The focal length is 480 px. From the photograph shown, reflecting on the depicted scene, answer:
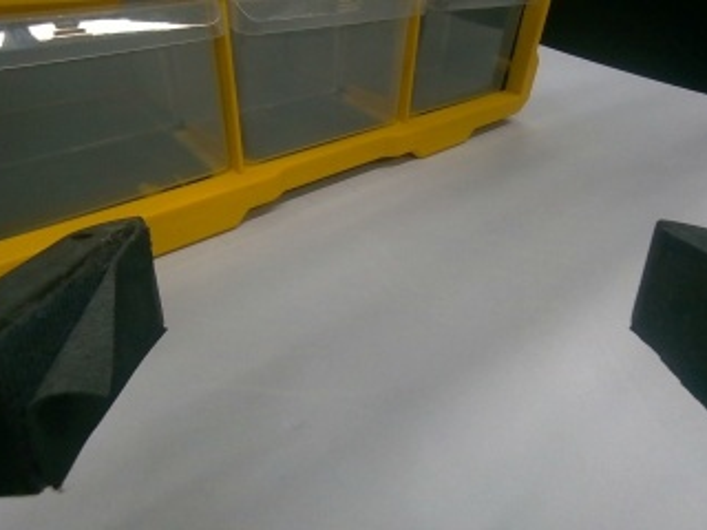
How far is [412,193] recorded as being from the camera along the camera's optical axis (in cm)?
29.7

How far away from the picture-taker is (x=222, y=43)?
0.207 m

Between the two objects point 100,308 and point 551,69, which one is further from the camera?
point 551,69

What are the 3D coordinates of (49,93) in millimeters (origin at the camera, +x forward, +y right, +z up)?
(181, -112, 63)

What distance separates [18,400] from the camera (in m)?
0.058

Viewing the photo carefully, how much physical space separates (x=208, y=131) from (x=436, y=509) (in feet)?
0.616

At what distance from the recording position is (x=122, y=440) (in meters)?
0.160

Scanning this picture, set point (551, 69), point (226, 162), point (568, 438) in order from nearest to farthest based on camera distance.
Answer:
point (568, 438), point (226, 162), point (551, 69)

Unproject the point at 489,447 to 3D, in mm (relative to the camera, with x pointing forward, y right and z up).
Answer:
(163, 47, -63)

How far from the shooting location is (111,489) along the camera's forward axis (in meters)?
0.147

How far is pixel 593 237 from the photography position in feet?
0.885

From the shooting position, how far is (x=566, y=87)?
0.483 metres

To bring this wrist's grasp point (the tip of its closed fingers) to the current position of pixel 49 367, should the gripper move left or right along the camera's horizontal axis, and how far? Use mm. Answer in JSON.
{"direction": "left", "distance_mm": 48}

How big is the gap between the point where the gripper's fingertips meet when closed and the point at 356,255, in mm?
139

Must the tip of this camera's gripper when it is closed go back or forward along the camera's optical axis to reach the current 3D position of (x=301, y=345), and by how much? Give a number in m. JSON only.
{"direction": "forward", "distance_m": 0.089}

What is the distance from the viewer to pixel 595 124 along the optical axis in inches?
16.06

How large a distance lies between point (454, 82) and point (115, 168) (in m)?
0.228

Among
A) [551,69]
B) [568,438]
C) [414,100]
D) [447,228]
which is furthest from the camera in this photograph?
[551,69]

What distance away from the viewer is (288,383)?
0.181 meters

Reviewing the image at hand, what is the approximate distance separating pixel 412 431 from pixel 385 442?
1.0 cm

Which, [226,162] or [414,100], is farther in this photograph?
[414,100]

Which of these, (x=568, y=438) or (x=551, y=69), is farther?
(x=551, y=69)

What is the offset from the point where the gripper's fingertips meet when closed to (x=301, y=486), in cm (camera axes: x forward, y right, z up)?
(4.2, -2.5, -7.4)

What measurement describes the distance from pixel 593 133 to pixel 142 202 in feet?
1.147

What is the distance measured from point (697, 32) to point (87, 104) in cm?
64.8

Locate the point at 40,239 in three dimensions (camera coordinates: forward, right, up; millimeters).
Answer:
(199, -127, 10)

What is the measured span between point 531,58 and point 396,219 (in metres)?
0.194
